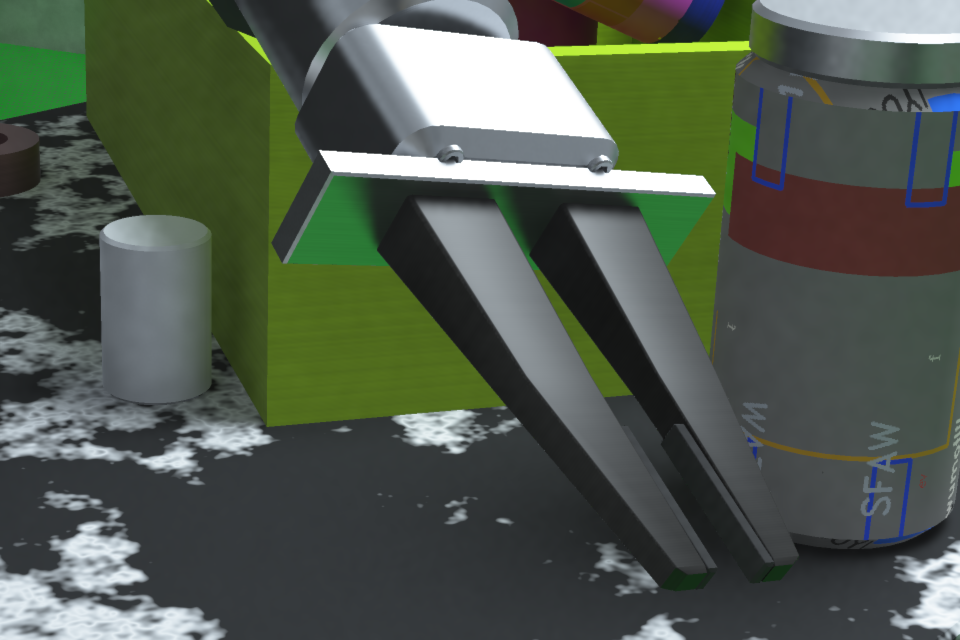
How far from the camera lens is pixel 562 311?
67.7 centimetres

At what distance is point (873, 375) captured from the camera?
56.7cm

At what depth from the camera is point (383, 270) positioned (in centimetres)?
65.1

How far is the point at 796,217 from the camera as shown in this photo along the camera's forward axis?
1.833ft

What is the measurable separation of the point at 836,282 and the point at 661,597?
10.0 centimetres

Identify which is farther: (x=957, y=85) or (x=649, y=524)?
(x=957, y=85)

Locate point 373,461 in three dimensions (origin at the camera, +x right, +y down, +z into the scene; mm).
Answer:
(-33, 44, 635)

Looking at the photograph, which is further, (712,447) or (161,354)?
(161,354)

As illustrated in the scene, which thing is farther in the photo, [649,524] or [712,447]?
[712,447]

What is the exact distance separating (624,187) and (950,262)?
0.220 meters

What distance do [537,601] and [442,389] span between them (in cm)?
13.4

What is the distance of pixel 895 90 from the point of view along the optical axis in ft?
1.782

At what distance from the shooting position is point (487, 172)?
350 millimetres

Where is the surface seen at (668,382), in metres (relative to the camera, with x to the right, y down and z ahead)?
(0.032, 0.011, 0.341)

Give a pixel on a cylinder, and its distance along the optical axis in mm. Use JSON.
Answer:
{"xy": [156, 309], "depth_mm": 656}

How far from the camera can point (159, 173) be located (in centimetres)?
81.8

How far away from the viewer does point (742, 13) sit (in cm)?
95.1

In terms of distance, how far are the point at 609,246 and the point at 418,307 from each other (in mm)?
303
